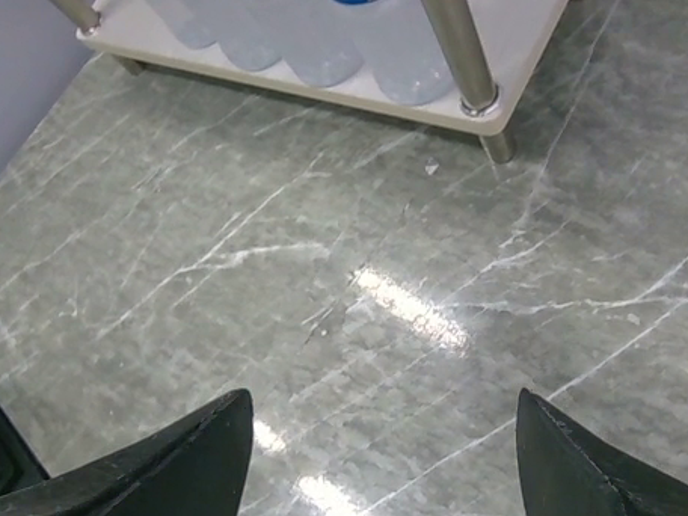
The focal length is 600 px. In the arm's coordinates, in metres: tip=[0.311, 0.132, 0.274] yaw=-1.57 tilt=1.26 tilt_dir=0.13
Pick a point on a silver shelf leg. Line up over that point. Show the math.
Silver shelf leg: at (453, 36)
Going straight down, the gripper lands at: (541, 496)
Offset right in the image ≈ -0.012 m
Offset up in the image ≈ 0.251 m
Image right, in the arm's axes = (cos(yaw), sin(yaw)) = (cos(-1.57), sin(-1.57)) = (0.001, -1.000)
Image up, in the arm's axes = (-sin(yaw), cos(yaw)) = (1.000, 0.001)
Move = offset right * image right + offset up * image up = -0.012 * (0.001, -1.000) + 0.251 * (1.000, 0.001) = (0.251, 0.012) m
New position = tip + move = (0.311, 0.132) + (0.251, 0.012) = (0.562, 0.144) m
Distance to move = sqrt(0.251^2 + 0.012^2) = 0.251 m
Lined up already (within 0.02 m)? 0.251 >= 0.02, so no
